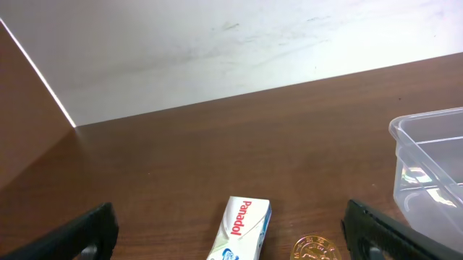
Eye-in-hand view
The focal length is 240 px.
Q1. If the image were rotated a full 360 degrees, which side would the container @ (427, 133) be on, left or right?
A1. Right.

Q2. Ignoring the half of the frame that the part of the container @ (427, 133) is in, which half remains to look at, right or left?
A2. Left.

